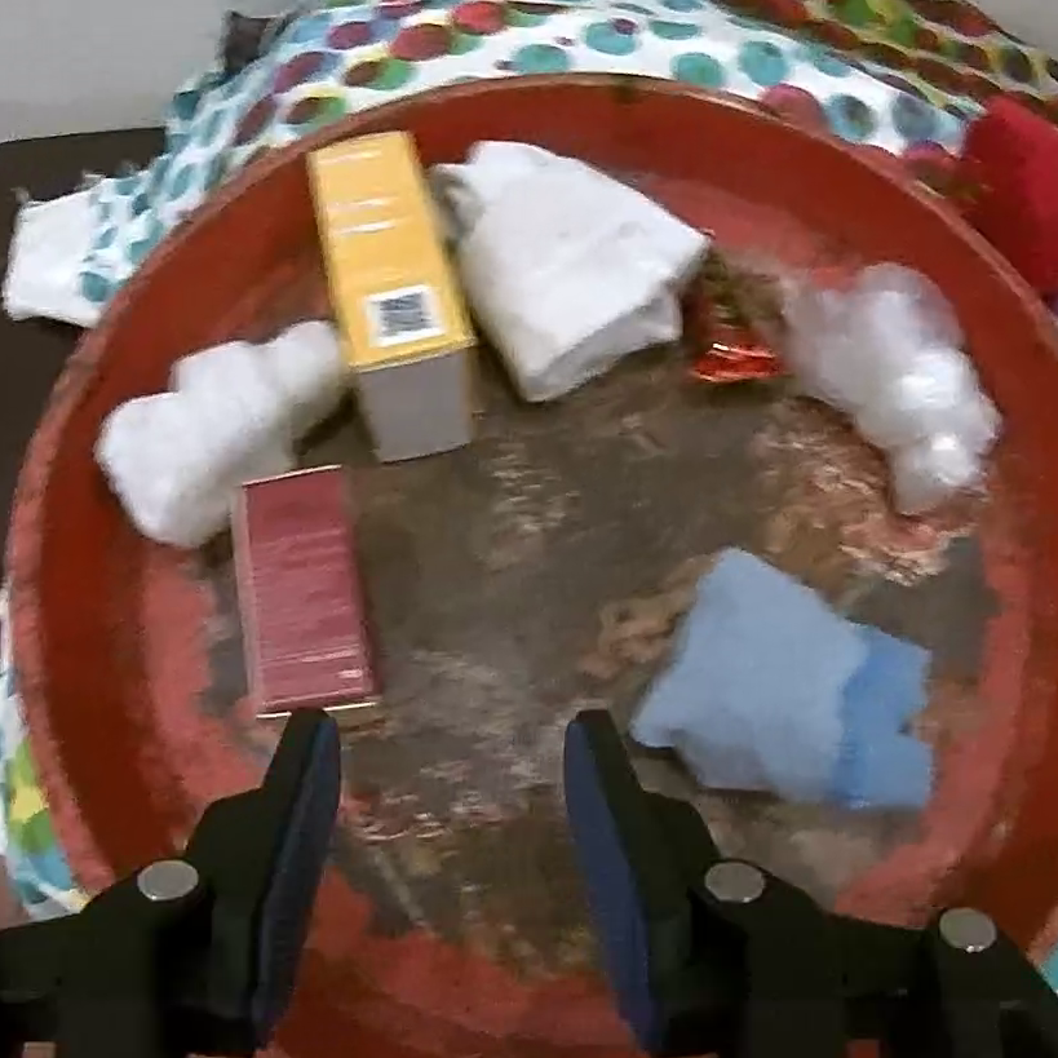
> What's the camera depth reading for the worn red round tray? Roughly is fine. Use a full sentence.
Measured from the camera, the worn red round tray is 17 centimeters away.
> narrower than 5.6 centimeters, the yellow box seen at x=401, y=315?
Yes.
